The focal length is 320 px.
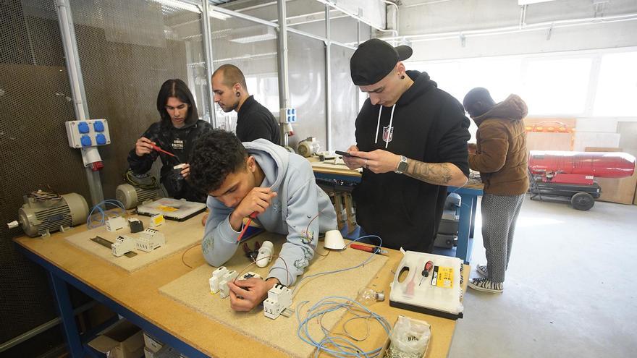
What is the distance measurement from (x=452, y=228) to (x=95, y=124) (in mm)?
2803

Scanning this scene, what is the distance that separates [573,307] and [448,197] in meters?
1.23

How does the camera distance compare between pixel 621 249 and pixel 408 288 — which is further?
pixel 621 249

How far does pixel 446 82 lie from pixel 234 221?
5708 mm

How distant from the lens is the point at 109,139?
1943 mm

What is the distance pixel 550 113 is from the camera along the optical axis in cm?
508

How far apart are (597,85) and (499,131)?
4068 millimetres

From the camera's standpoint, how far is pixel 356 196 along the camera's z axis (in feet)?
4.89

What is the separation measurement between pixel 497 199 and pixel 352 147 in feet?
4.72

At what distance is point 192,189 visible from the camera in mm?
2039

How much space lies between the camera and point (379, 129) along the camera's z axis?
4.62 feet

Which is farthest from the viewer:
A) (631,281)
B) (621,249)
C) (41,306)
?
(621,249)

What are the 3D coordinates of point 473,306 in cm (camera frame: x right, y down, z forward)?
(115, 94, 238)

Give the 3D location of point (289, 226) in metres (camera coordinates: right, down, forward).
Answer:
(-0.10, 0.17, 1.16)

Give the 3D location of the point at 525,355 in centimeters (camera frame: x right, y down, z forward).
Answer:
(122, 104, 189)

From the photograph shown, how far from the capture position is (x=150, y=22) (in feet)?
6.98

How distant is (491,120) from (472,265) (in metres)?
1.52

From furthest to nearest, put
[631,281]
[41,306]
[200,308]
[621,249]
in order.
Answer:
[621,249] > [631,281] > [41,306] > [200,308]

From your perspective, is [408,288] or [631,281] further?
[631,281]

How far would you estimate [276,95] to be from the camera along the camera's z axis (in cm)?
330

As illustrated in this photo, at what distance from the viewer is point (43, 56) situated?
5.51 feet

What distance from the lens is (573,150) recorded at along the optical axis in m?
4.85

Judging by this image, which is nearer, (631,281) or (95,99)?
(95,99)
